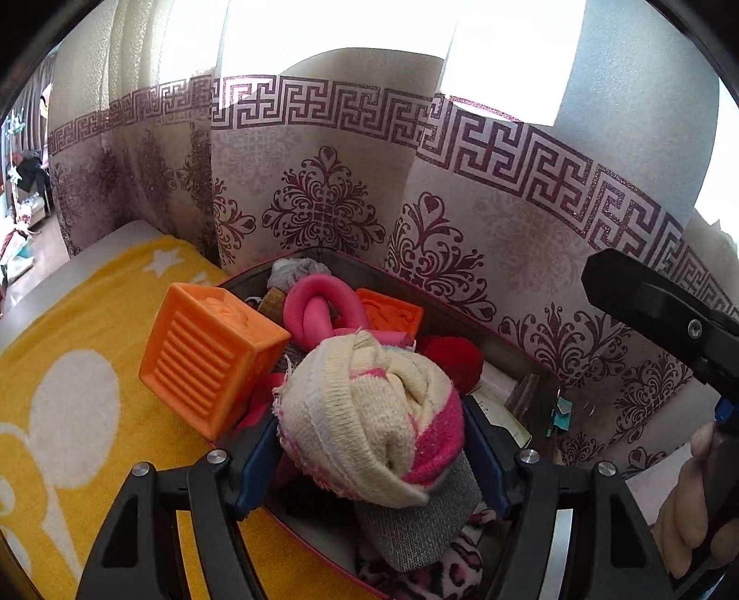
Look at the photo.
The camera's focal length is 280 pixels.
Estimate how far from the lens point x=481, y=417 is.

Approximately 3.7in.

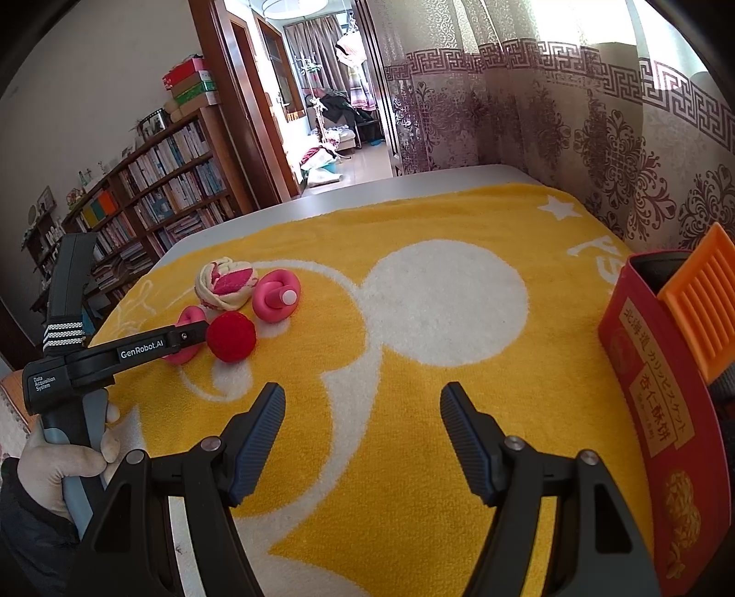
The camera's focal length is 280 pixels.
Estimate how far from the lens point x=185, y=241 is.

Approximately 21.8in.

